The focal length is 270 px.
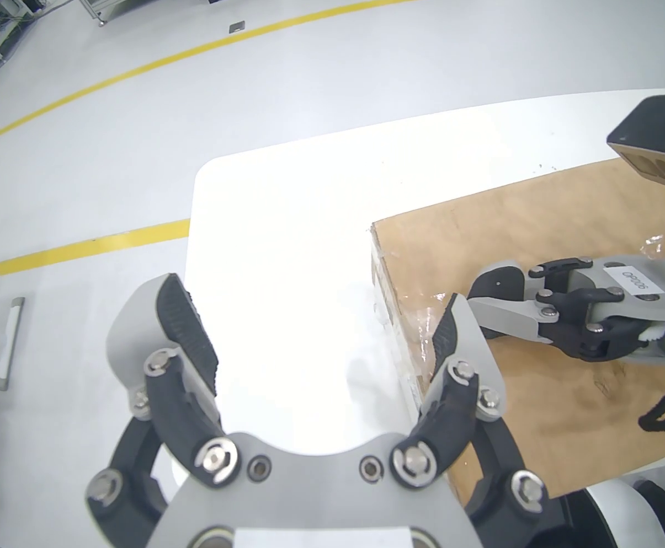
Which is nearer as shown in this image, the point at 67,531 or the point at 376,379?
the point at 376,379

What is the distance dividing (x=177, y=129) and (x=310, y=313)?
1661 mm

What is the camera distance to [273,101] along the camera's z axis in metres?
1.46

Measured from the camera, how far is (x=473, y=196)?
25.5cm

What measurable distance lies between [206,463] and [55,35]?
14.584 feet

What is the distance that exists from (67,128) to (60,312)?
1443 mm

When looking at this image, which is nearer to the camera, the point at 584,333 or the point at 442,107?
the point at 584,333

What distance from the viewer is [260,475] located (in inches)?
2.31

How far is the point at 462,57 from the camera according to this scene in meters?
1.42

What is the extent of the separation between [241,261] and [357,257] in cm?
19.8

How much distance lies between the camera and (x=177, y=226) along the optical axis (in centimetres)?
124.1

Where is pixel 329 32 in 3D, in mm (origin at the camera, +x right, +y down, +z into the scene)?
(-19, -1510, 1622)

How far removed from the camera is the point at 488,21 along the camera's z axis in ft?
4.95

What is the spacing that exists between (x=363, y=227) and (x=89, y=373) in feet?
4.46

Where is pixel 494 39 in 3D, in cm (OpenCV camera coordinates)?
(90.8, -131.6, 144.6)

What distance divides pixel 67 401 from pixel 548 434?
160.4cm

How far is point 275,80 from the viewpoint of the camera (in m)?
1.52

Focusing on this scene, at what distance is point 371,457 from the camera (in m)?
0.06

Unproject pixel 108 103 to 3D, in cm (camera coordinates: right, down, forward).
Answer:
(-155.0, -119.0, 167.7)

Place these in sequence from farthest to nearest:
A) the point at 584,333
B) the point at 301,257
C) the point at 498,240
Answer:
the point at 301,257
the point at 498,240
the point at 584,333

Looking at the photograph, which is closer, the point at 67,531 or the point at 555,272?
the point at 555,272

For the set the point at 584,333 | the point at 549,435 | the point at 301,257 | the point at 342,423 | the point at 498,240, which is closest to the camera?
the point at 584,333

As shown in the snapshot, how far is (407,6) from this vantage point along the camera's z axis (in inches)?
64.51
